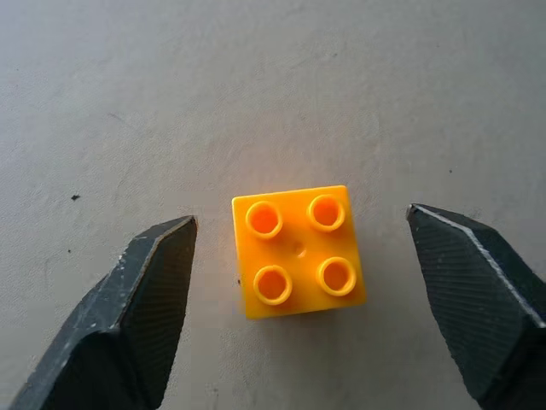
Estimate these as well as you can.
[INFO] point-to-point distance the spot at (450, 78)–the small yellow studded plastic cube at pixel (297, 248) (cm): 11.1
[INFO] depth of the spot at (317, 219) (cm): 9.5
[INFO] which nearer the small yellow studded plastic cube at pixel (297, 248) vs the spot at (54, 54): small yellow studded plastic cube at pixel (297, 248)
[INFO] the spot at (317, 219) distance from the spot at (54, 54) (cm): 13.4
[INFO] depth at the spot at (26, 70) (cm): 13.8
[INFO] the spot at (101, 260) camera distance (cm): 11.8
